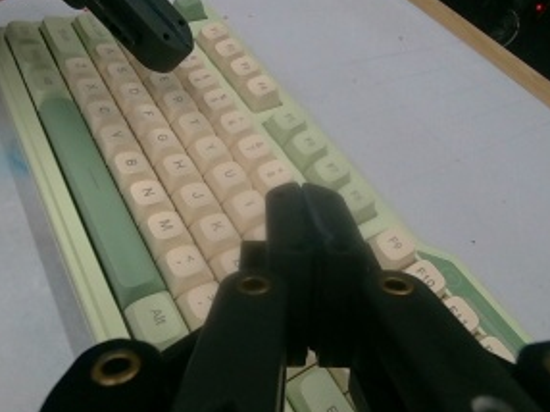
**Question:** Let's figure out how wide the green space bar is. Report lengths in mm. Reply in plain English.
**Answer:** The green space bar is roughly 18 millimeters across.

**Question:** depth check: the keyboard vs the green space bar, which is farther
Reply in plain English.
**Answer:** Of the two, the keyboard and the green space bar, the farther is the keyboard.

